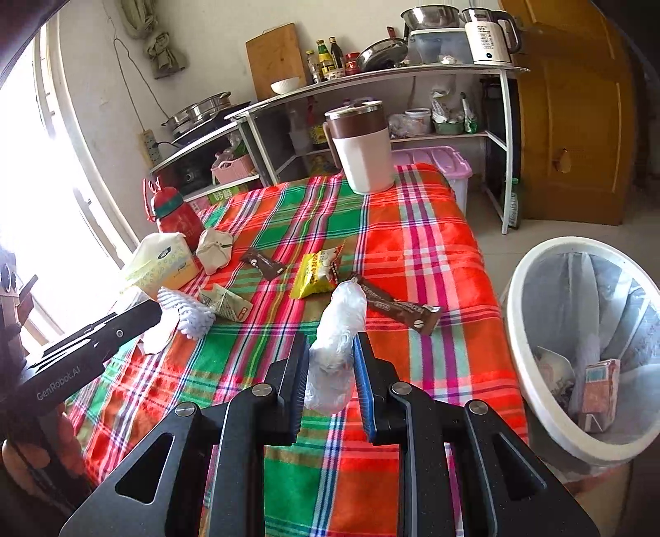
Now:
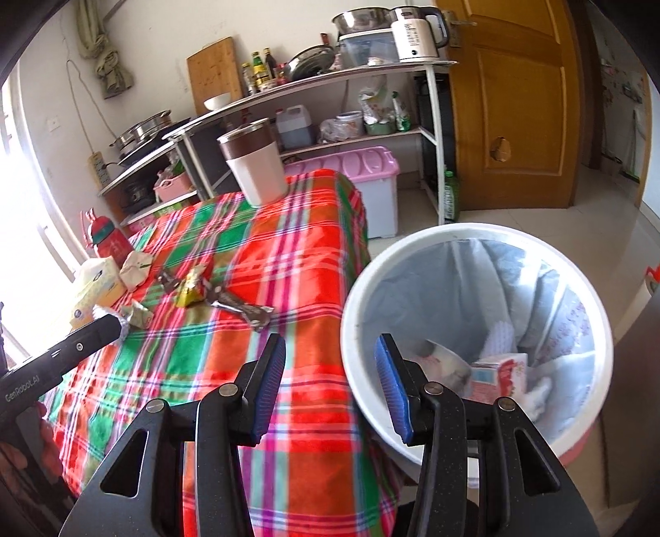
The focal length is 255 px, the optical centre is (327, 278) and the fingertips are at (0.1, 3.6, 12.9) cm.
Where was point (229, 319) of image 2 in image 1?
[375, 317]
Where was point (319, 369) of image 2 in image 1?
[499, 374]
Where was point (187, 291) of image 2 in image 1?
[310, 279]
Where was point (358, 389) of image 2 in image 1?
[539, 396]
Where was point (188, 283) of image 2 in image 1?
[314, 271]
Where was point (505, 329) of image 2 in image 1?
[595, 341]
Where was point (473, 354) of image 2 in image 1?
[572, 361]
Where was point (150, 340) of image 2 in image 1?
[251, 336]
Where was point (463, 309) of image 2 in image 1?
[565, 318]
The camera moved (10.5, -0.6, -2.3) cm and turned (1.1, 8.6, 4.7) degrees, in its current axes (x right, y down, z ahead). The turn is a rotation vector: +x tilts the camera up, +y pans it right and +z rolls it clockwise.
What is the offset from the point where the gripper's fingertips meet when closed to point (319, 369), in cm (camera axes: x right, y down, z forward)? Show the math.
Match in image 1: (499, 374)
Lens distortion: too large to triangulate
Depth by eye ≈ 17.3 cm
Right of the camera ≈ -0.6 cm
Down from the camera ≈ 6.4 cm
Offset = (right, down, depth) - fingertips = (-0.6, 6.4, 17.3) - (0.1, 3.6, 12.9) = (-0.7, 2.8, 4.4) cm
Between the fingers? no
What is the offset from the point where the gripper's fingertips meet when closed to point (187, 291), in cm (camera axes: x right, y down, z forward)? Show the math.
Match in image 1: (310, 279)
Lens distortion: too large to triangulate
Depth by eye ≈ 25.0 cm
Right of the camera ≈ -15.5 cm
Down from the camera ≈ 1.4 cm
Offset = (right, down, depth) - fingertips = (-15.5, 1.4, 25.0) - (0.1, 3.6, 12.9) = (-15.6, -2.2, 12.1) cm
Between the fingers? no
